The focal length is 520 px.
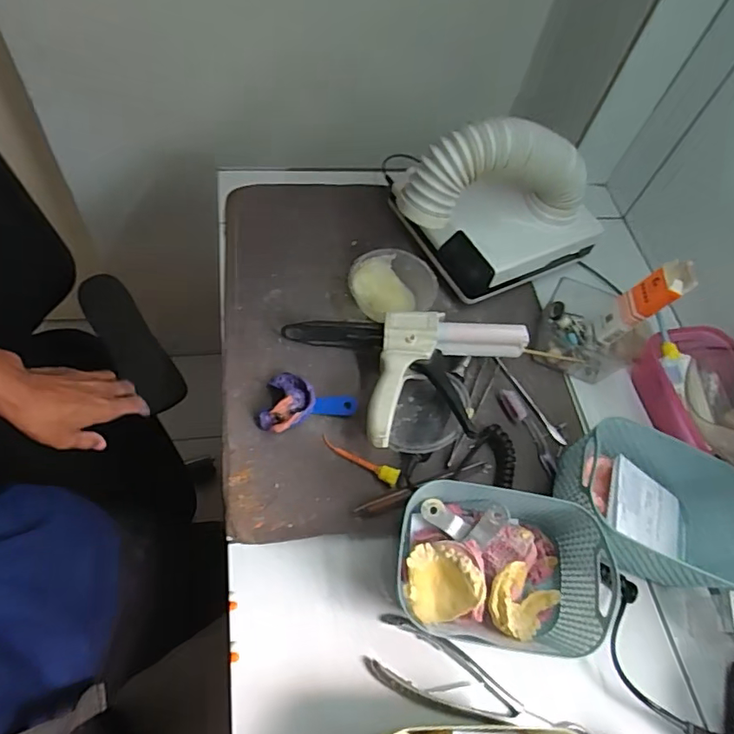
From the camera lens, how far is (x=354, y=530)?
1.609 ft

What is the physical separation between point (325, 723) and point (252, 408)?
0.286m

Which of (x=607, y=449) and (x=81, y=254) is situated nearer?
(x=607, y=449)

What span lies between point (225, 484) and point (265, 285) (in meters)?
0.248

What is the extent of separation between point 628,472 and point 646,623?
5.34 inches

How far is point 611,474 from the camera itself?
509mm

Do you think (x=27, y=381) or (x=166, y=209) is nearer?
(x=27, y=381)

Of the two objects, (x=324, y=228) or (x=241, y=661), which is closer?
(x=241, y=661)

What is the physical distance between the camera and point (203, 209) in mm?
991

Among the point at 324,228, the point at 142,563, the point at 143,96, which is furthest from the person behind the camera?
the point at 143,96

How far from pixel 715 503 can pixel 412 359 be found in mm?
345

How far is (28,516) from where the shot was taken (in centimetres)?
43.9

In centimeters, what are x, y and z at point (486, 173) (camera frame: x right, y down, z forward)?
(12.3, -19.9, 53.4)

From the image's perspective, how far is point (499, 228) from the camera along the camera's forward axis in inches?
24.56

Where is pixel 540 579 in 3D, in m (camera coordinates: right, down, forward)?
(0.158, 0.194, 0.475)

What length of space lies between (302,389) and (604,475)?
31.5 cm

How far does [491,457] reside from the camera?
1.762 ft

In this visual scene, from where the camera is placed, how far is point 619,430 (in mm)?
495

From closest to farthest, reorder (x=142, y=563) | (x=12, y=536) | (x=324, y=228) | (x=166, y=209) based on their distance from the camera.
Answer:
(x=12, y=536), (x=142, y=563), (x=324, y=228), (x=166, y=209)

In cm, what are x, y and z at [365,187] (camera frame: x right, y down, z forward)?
(-0.2, -24.8, 71.9)

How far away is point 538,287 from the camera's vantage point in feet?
2.188

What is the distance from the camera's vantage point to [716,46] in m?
0.612

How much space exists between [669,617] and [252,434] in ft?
1.432
